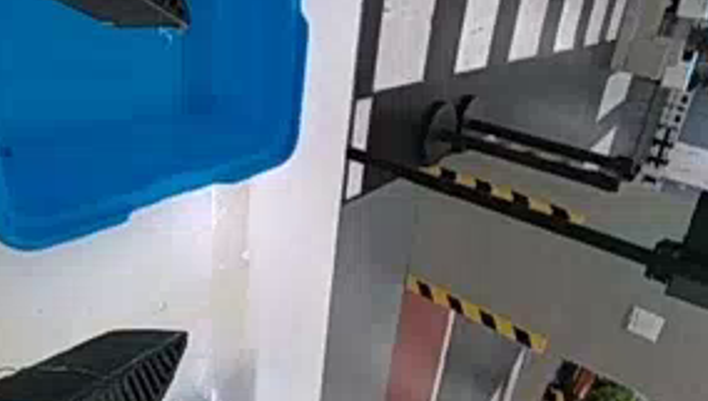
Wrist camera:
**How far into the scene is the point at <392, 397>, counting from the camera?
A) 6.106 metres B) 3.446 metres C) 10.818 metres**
B

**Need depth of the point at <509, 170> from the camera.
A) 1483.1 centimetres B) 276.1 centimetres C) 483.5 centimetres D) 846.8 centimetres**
B

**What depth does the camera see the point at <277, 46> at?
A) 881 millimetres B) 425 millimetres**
B

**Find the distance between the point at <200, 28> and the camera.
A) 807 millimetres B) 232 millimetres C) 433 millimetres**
C

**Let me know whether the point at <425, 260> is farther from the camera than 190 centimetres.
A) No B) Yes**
B

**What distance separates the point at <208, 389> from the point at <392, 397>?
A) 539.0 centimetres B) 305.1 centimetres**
B

